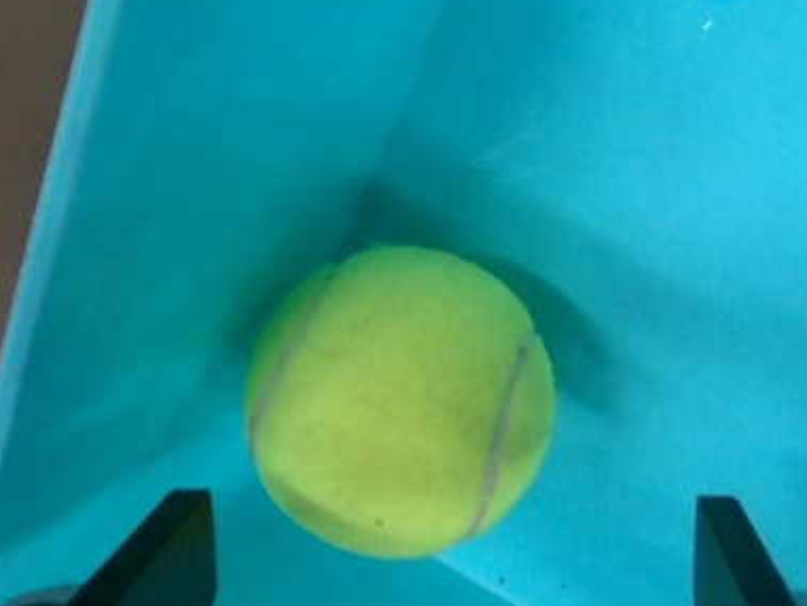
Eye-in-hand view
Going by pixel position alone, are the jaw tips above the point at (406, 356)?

No.

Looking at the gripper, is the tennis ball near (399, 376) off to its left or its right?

My answer: left.

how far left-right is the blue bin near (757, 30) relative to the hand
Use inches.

My estimate is 2.4 inches right.

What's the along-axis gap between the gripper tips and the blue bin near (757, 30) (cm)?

Around 1.6 centimetres forward.

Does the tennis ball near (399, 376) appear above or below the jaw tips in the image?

The tennis ball near (399, 376) appears above the jaw tips in the image.

